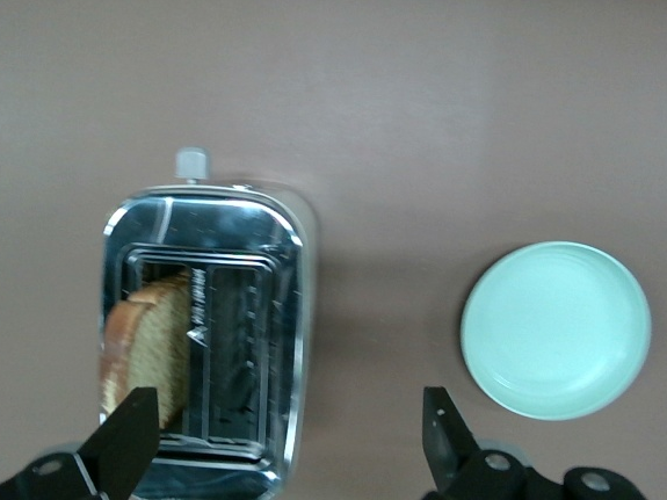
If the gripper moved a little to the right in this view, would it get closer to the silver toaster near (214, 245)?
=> No
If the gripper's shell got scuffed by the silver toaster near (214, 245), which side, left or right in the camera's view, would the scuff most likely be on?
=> Left
